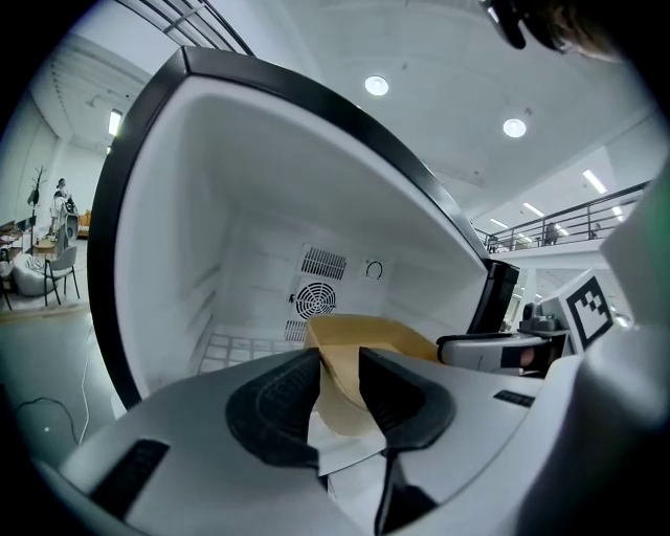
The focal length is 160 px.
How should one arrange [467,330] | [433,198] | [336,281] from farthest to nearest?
[336,281] → [467,330] → [433,198]

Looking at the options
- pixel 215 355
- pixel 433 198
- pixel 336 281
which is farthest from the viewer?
pixel 336 281

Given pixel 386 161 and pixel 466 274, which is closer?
pixel 386 161

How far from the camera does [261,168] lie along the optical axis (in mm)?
90

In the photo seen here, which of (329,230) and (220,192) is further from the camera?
(329,230)

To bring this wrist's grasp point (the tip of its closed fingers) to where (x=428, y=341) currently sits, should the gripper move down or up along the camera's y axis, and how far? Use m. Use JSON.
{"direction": "down", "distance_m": 0.031}

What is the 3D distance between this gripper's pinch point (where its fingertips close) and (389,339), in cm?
10.4

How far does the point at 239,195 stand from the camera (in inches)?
6.41

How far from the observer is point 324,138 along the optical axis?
6.0 cm

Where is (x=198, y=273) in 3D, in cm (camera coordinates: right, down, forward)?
(-13.0, 0.4, 11.9)

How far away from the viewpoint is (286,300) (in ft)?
0.925

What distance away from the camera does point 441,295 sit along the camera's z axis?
0.858 feet

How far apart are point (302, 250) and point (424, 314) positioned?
10.41 inches

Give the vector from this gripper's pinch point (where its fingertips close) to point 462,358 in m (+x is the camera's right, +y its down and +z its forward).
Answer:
(0.107, 0.029, 0.003)

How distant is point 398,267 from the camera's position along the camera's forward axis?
364 mm

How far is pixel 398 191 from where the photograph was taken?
3.43 inches

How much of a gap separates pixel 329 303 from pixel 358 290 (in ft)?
0.258

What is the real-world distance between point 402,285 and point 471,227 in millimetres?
222

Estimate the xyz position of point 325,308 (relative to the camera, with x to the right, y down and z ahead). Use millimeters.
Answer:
(-26, 76, 306)

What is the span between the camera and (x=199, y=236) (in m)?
0.102

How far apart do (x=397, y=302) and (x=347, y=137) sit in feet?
1.116

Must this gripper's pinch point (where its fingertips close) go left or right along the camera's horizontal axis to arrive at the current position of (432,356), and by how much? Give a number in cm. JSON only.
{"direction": "right", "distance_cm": 10.0}

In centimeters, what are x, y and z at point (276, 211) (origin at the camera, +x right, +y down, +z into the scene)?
(-9.8, -9.3, 23.5)

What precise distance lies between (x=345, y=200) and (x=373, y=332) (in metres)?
0.145

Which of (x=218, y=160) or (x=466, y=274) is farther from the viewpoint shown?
(x=466, y=274)

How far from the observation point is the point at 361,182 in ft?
0.291

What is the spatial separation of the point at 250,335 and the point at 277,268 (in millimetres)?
136
